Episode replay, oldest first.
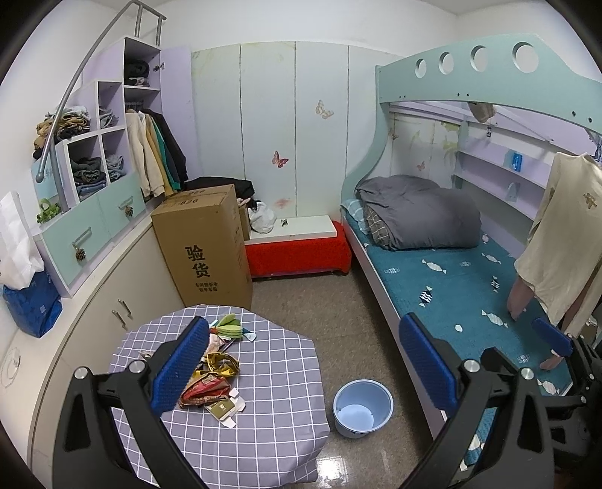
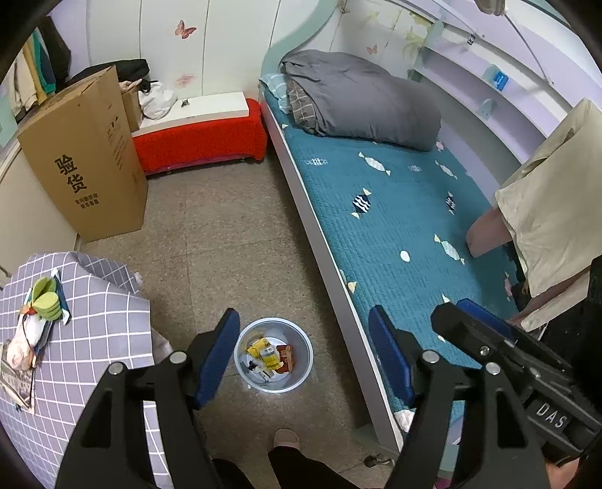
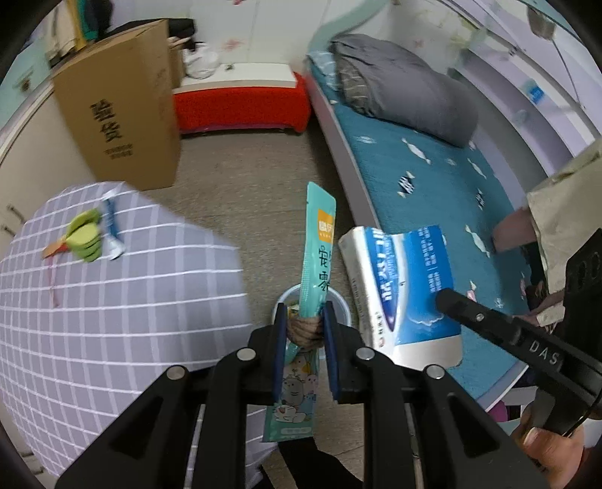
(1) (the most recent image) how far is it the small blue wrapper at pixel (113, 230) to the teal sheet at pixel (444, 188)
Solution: around 109.2cm
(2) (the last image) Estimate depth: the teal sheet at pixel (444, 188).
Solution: around 84.8cm
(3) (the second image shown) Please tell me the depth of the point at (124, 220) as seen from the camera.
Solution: around 92.7cm
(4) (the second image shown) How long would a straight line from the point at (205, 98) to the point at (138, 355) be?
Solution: around 145.3cm
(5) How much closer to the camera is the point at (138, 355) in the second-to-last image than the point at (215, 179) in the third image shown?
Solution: 89.8cm
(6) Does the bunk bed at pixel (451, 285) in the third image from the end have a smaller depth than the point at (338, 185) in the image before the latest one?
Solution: nope
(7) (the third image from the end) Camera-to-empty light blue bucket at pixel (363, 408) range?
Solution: around 91.6cm
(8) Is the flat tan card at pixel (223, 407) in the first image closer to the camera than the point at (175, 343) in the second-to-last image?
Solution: yep
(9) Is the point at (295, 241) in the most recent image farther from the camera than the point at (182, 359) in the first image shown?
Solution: yep
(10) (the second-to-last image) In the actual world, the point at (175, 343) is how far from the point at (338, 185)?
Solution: around 92.9cm
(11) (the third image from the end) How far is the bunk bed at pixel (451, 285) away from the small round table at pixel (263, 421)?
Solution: around 113.1cm
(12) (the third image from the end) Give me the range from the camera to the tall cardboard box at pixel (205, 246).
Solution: around 118.0cm
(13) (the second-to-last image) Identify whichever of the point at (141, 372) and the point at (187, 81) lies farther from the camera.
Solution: the point at (187, 81)
